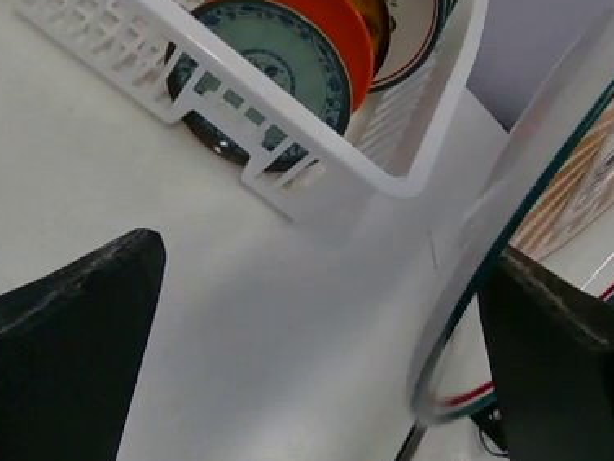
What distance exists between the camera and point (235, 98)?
0.467 metres

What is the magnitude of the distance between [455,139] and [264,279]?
1.009ft

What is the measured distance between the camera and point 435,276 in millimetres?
618

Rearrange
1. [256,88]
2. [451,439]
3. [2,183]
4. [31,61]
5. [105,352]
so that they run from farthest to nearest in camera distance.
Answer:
[451,439], [31,61], [2,183], [256,88], [105,352]

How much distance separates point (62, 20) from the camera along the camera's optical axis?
48.4 cm

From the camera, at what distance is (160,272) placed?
0.547 ft

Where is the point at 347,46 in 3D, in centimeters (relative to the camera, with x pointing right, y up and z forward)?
(3.2, 14.2, 47.6)

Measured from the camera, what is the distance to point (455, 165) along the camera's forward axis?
68.9 centimetres

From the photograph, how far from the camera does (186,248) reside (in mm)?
499

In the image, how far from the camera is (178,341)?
47.1cm

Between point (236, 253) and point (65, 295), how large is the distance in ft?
1.359

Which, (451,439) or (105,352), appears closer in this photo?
(105,352)

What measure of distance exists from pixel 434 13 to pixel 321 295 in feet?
0.826

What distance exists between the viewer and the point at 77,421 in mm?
110

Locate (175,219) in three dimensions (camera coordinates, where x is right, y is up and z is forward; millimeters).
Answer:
(-102, 10, 503)

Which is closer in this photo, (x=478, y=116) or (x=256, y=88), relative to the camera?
(x=256, y=88)

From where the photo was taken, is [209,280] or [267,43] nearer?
[267,43]

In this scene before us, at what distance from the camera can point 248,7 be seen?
0.443 meters

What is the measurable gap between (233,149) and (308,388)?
0.656ft

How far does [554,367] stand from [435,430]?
48.8 centimetres

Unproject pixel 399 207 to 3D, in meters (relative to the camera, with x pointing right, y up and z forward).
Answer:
(0.093, 0.024, 0.625)

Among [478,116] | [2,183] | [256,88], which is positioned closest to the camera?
[256,88]
